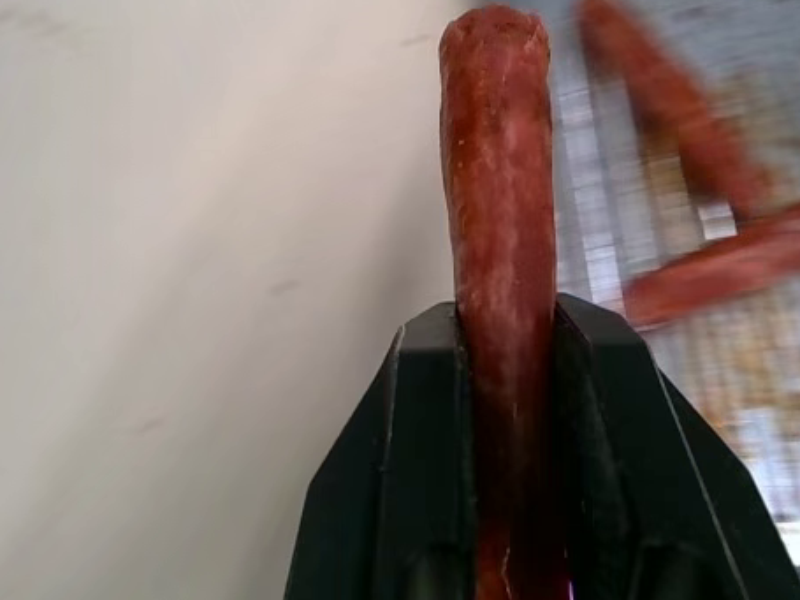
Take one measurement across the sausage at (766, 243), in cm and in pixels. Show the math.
True size ≈ 1.8 cm
Edge pixels: (756, 222), (783, 277)
Apparent size = √((783 - 756)² + (277 - 222)²) = 61 px
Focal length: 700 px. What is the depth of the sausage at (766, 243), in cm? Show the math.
Depth = focal length · true size / apparent size = 700 · 1.8 / 61 = 20.7 cm
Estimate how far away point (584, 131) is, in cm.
23.1
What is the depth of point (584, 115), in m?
0.233
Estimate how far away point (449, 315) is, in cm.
8.9
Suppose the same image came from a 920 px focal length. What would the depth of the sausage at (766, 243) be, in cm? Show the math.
Depth = focal length · true size / apparent size = 920 · 1.8 / 61 = 27.1 cm
